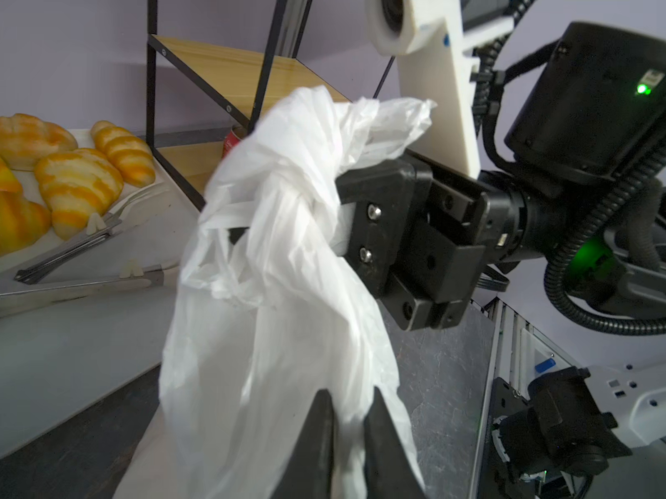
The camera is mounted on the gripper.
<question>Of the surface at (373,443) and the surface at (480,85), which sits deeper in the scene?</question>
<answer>The surface at (480,85) is the more distant one.</answer>
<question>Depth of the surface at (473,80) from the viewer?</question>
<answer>Somewhere near 125 millimetres.</answer>
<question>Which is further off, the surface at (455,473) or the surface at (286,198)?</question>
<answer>The surface at (455,473) sits farther back.</answer>
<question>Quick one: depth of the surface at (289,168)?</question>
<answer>It's roughly 97 millimetres from the lens.</answer>
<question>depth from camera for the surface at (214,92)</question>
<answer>Its depth is about 345 millimetres.</answer>
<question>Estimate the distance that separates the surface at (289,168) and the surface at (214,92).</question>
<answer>About 320 millimetres.</answer>
